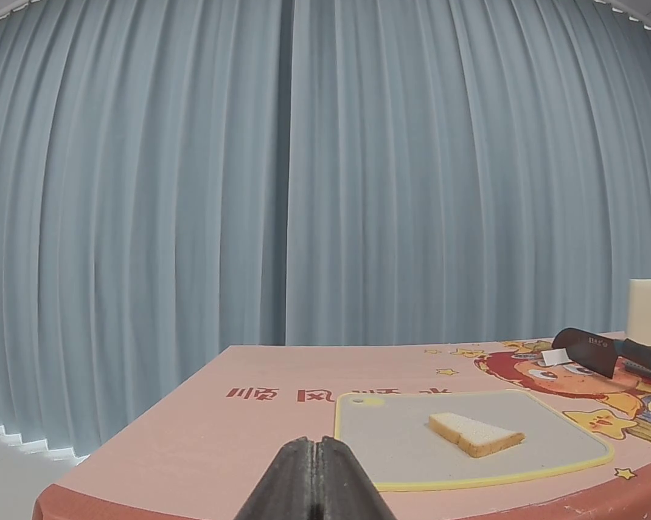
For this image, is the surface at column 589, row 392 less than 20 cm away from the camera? no
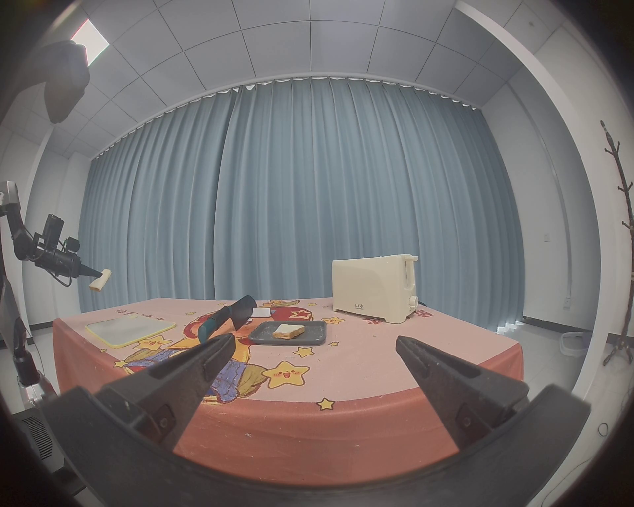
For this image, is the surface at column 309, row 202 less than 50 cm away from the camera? no
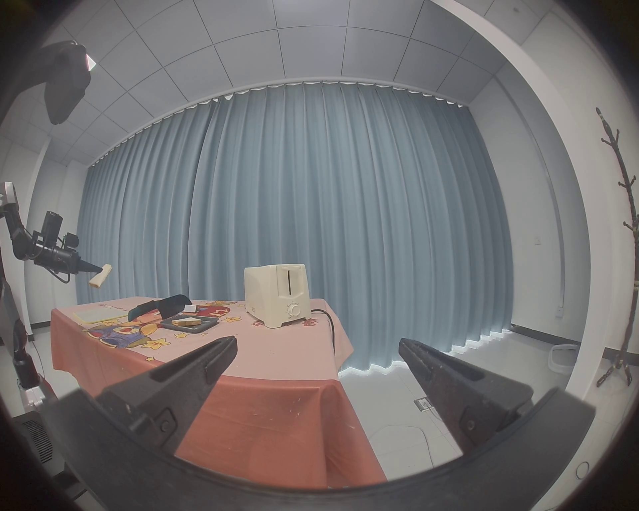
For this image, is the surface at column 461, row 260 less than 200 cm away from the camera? yes
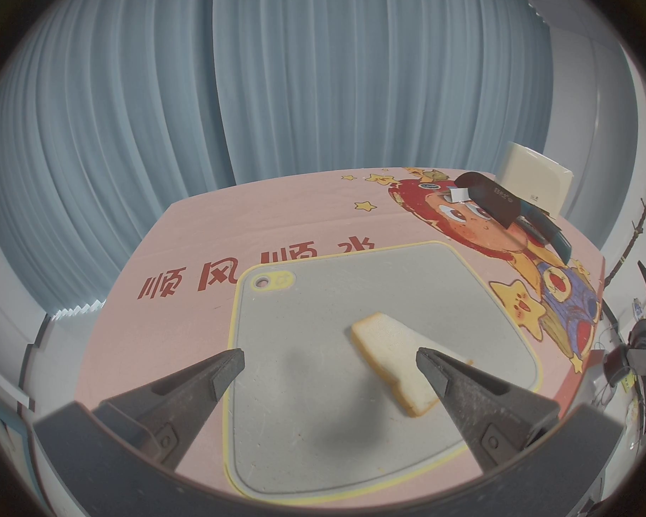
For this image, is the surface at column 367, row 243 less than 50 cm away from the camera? yes
